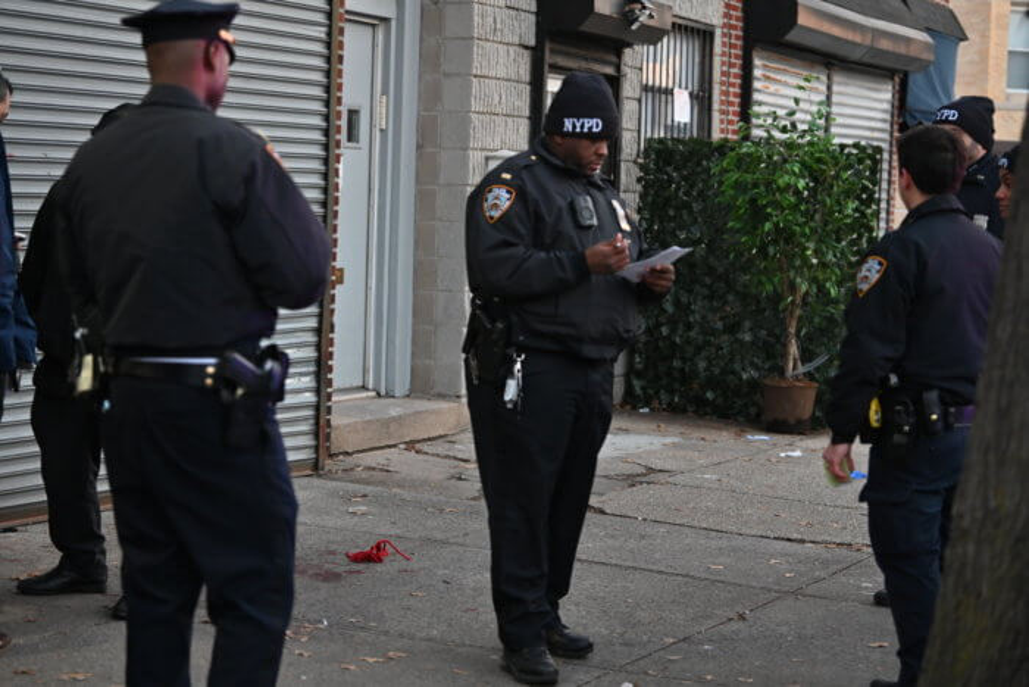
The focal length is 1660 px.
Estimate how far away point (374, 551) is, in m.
7.129
